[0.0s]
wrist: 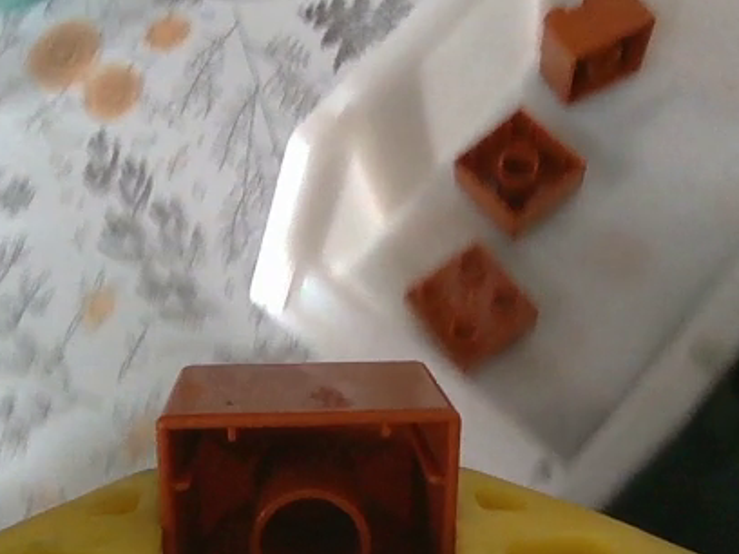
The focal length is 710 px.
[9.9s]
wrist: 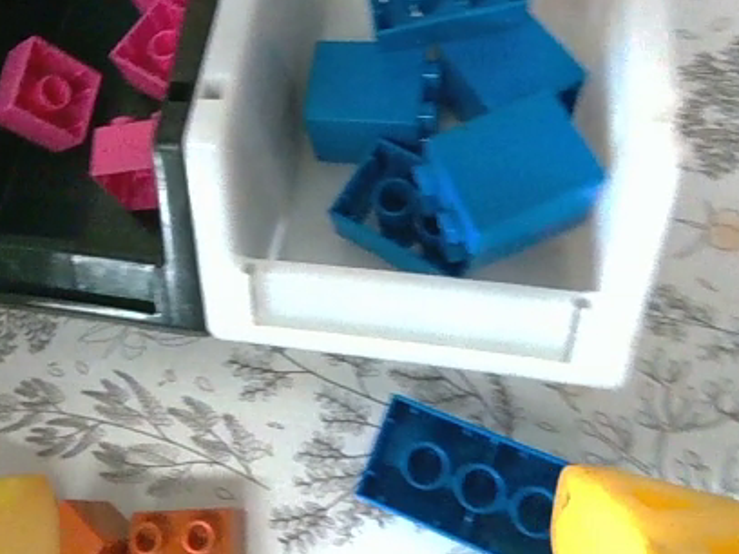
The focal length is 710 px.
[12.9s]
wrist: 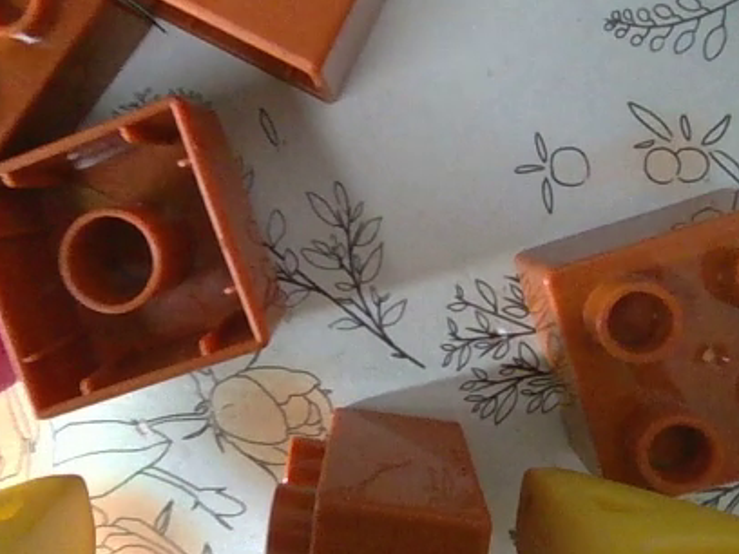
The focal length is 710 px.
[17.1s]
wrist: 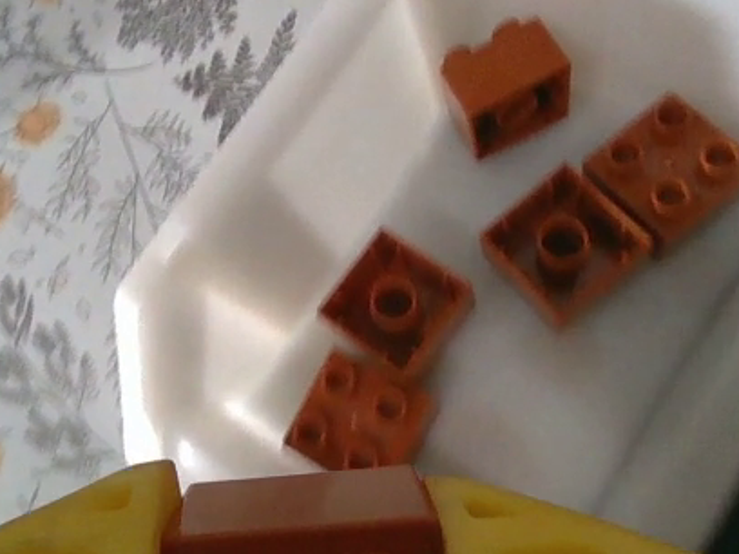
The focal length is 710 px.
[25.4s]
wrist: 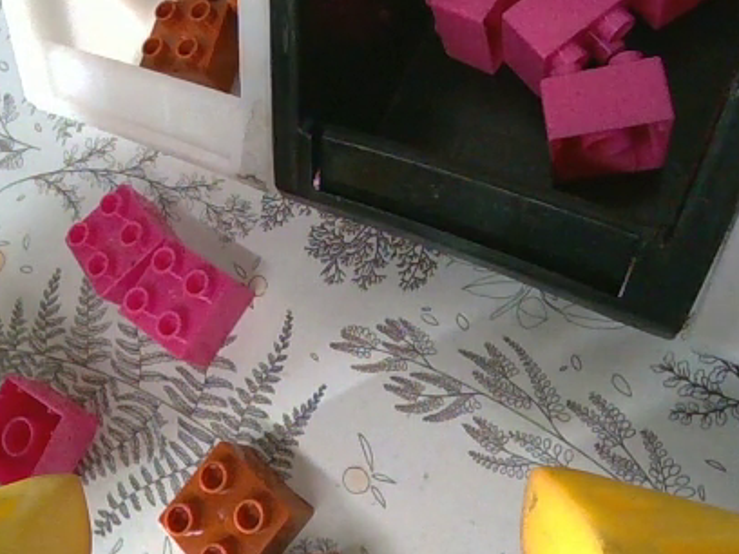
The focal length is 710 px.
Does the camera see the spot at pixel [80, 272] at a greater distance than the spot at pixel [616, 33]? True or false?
true
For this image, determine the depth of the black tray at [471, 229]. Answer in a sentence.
Measured from the camera, the black tray at [471, 229] is 7.7 inches away.
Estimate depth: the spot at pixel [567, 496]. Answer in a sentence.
The spot at pixel [567, 496] has a depth from the camera of 3.3 inches.
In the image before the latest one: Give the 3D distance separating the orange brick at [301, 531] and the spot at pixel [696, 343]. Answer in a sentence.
The distance separating the orange brick at [301, 531] and the spot at pixel [696, 343] is roughly 6.3 inches.
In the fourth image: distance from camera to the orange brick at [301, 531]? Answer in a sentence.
Seen from the camera, the orange brick at [301, 531] lies at a depth of 2.8 inches.
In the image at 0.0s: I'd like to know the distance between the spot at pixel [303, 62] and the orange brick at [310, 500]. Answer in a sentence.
Measured point to point, the spot at pixel [303, 62] and the orange brick at [310, 500] are 9.9 inches apart.
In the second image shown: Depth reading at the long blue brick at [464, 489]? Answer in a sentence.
Measured from the camera, the long blue brick at [464, 489] is 8.1 inches away.
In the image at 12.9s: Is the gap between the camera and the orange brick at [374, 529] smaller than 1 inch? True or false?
false
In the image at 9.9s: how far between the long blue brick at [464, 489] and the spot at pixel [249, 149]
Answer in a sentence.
The segment joining the long blue brick at [464, 489] and the spot at pixel [249, 149] has a length of 4.5 inches.
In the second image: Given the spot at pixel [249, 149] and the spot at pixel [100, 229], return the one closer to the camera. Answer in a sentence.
Of the spot at pixel [249, 149] and the spot at pixel [100, 229], nearest the camera position is the spot at pixel [249, 149].
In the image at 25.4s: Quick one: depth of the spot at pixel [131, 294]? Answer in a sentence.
The spot at pixel [131, 294] is at a depth of 9.2 inches.
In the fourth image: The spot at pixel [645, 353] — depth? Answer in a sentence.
The z-distance from the camera to the spot at pixel [645, 353] is 8.0 inches.
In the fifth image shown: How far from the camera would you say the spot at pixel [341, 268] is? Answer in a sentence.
The camera depth at the spot at pixel [341, 268] is 9.4 inches.
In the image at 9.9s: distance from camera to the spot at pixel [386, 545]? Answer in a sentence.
The depth of the spot at pixel [386, 545] is 8.7 inches.
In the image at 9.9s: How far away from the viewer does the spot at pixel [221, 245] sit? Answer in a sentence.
From the look of it, the spot at pixel [221, 245] is 7.8 inches from the camera.
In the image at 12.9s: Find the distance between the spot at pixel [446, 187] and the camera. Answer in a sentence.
The distance between the lens and the spot at pixel [446, 187] is 4.1 inches.
